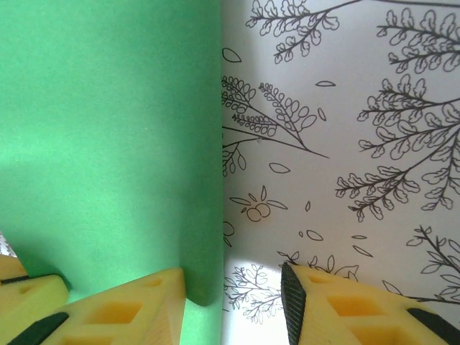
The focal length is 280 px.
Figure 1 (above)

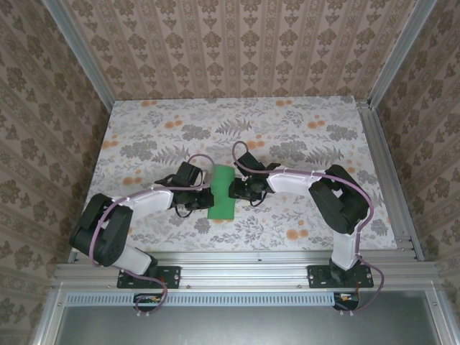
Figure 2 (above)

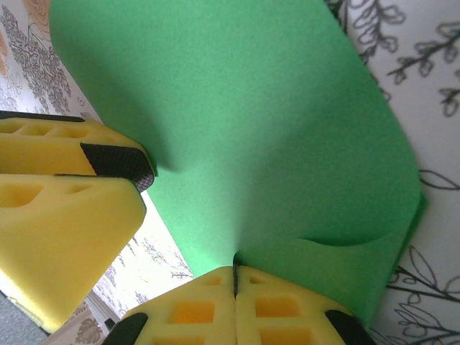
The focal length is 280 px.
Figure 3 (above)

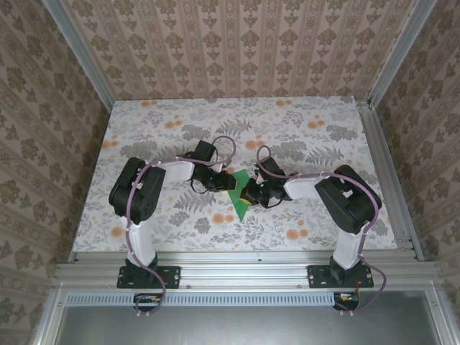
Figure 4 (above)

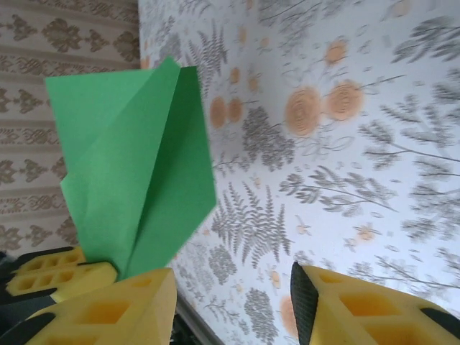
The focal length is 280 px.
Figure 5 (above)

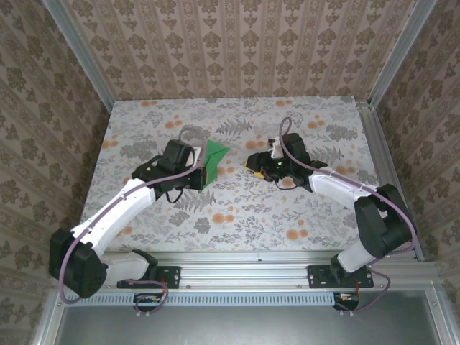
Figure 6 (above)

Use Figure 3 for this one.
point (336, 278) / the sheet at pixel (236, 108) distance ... 4.5 cm
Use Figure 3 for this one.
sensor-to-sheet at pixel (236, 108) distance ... 6.4 cm
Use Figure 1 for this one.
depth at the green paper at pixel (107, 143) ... 9.1 cm
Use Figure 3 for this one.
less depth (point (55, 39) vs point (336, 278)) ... Point (336, 278)
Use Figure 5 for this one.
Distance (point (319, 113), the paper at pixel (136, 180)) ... 15.1 cm
